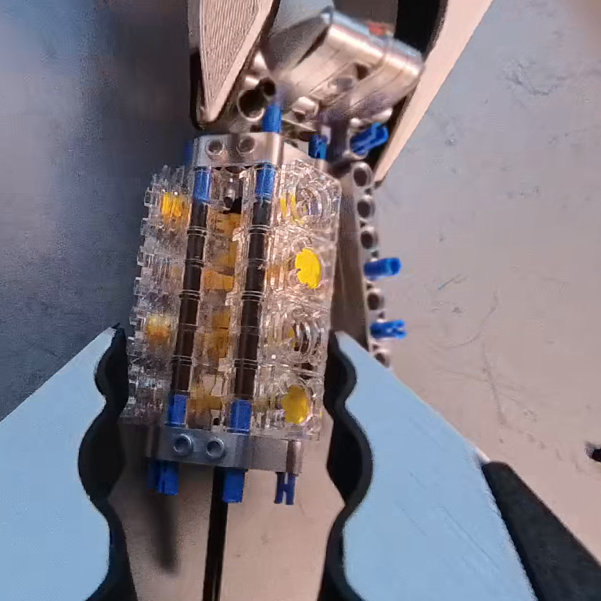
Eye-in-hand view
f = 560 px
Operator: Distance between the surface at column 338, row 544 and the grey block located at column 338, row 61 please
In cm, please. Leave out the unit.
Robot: 10.3
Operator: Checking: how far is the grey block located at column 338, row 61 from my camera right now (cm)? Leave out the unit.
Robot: 13.5
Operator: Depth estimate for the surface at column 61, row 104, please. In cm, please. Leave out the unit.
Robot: 17.0
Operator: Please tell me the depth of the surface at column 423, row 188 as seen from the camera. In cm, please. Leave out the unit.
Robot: 22.4
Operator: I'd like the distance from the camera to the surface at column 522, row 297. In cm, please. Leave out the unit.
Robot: 23.0
